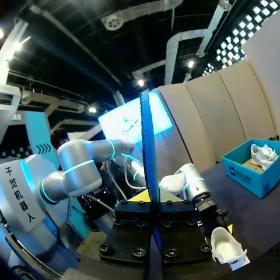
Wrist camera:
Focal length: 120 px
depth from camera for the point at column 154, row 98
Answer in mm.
I'd say 1834 millimetres.
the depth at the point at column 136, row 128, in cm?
About 187.8 centimetres.
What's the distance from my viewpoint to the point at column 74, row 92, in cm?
That's 418.3 centimetres.
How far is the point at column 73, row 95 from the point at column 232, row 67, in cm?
Around 527.9 centimetres, point to point.
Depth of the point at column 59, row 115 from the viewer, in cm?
About 454.0 centimetres.
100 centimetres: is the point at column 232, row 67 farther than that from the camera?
Yes
